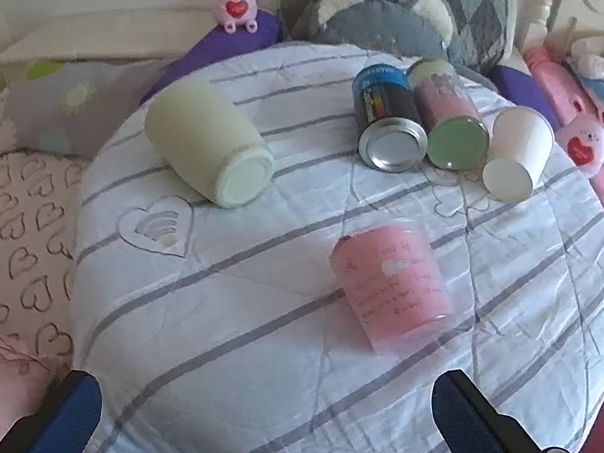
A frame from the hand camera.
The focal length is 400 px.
Prompt: If the picture were mirrored vertically, on which side of the pale yellow-green cup at pixel (213,146) would the white paper cup at pixel (520,146) show up, right or left?
Response: right

Prompt: Which side of the white paper cup at pixel (520,146), right or left, should a spoon go if it must sit between the white paper cup at pixel (520,146) and the pale yellow-green cup at pixel (213,146) in the picture?
Response: left

